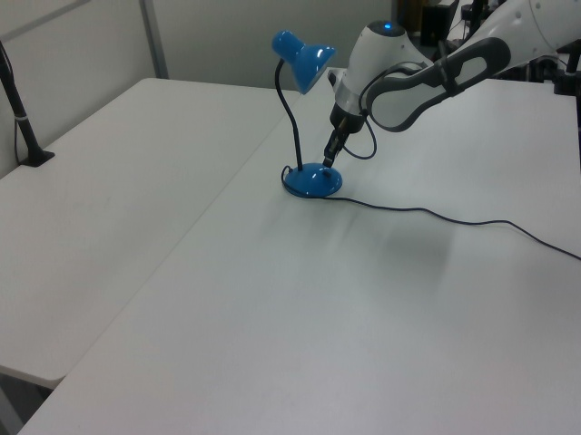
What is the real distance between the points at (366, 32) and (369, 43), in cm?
2.3
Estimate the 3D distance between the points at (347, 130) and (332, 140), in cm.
4.1
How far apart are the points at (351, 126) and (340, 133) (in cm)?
3.0
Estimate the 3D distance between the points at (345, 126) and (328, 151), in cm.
6.6
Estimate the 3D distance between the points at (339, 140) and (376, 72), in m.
0.180
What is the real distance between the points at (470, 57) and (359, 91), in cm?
24.7
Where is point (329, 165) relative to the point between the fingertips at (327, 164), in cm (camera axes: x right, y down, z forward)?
0.3, 0.4, -1.9
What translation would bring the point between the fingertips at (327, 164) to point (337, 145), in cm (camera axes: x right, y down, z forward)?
1.6, -3.3, -8.7
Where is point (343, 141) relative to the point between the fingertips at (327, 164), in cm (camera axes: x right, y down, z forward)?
3.0, -4.1, -8.3
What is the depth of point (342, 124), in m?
1.147
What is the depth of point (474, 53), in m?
0.878
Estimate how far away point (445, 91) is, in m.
0.924
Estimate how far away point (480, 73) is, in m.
0.889
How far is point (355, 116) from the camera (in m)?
1.136
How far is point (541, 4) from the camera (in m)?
0.831
